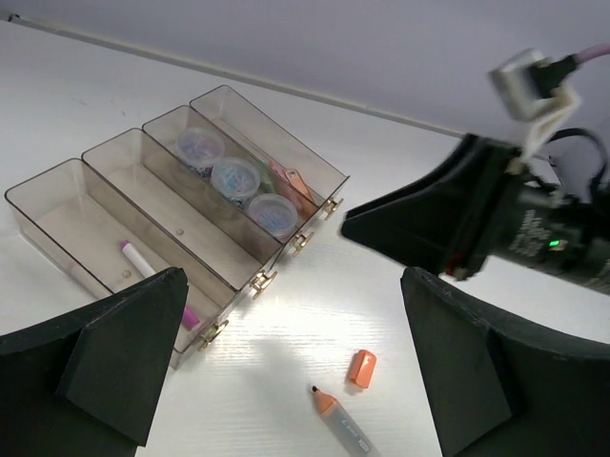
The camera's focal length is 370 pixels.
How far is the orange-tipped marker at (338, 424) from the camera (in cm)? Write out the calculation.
True span ≈ 2.5 cm
Edges: (331, 431), (350, 416)
Apparent span = √((350 − 331)² + (431 − 416)²) = 24 px
Distance from the camera = focal length × true span ÷ apparent span = 370 × 2.5 ÷ 24 = 38.5 cm
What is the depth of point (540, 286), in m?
0.633
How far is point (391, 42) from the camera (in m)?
0.651
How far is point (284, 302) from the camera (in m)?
0.448
